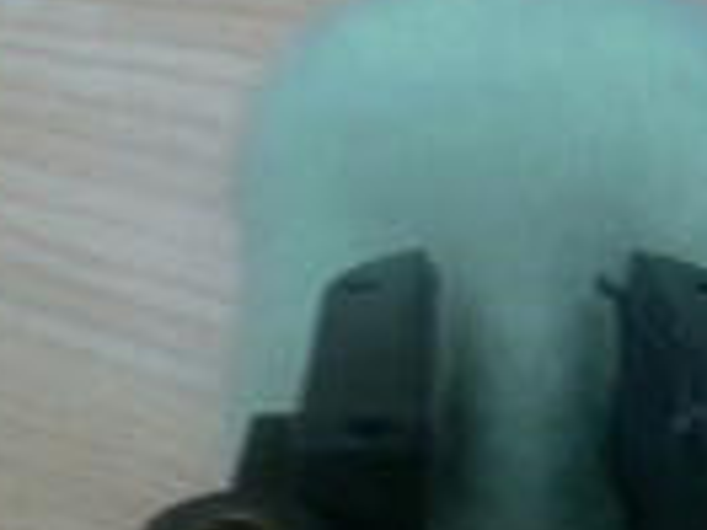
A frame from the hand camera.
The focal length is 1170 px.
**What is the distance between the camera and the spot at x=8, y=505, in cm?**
Around 13.6 cm.

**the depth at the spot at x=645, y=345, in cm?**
That's 8.1 cm.

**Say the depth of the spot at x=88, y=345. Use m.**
Around 0.145 m.

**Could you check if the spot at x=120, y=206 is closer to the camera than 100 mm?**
No.

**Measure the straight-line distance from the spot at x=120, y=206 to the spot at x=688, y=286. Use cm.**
I'd say 9.1 cm.

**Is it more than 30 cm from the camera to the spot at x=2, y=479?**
No.

